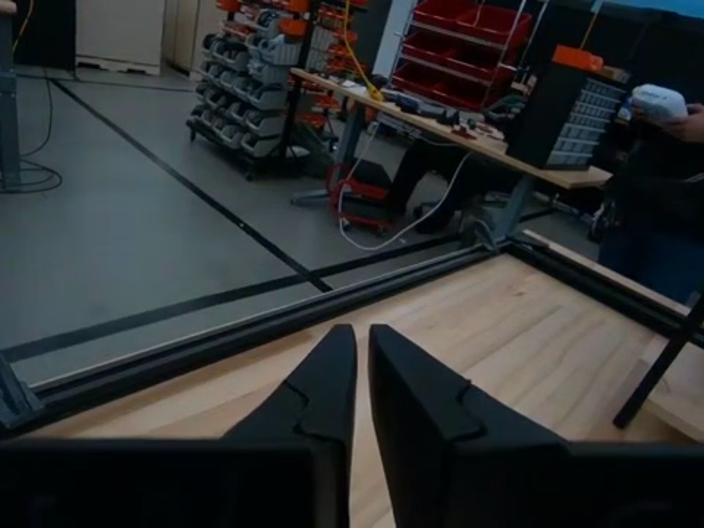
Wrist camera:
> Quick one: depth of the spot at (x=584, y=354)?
roughly 59.8 centimetres
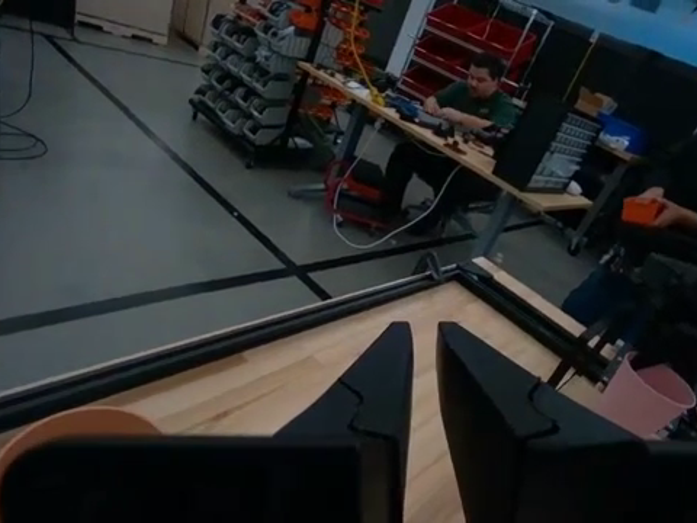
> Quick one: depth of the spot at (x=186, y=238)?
roughly 234.4 centimetres
